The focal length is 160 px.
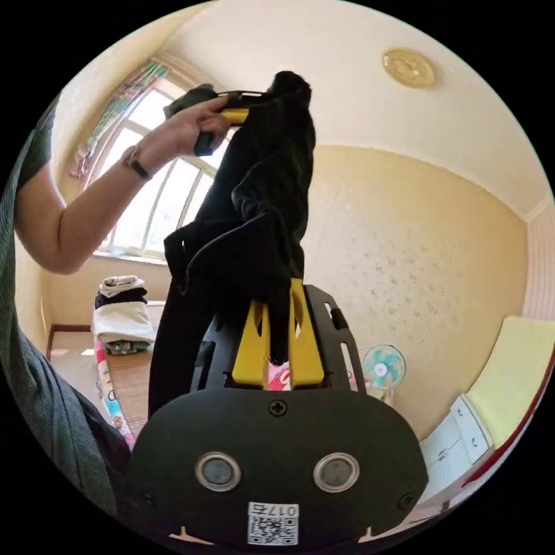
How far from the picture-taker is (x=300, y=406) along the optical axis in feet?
0.15

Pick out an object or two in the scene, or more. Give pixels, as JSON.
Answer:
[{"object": "small fan", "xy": [381, 369]}, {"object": "black pants", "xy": [254, 231]}, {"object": "window", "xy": [156, 196]}, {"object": "white cabinet", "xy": [457, 445]}]

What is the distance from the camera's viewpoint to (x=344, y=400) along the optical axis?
4.5 centimetres
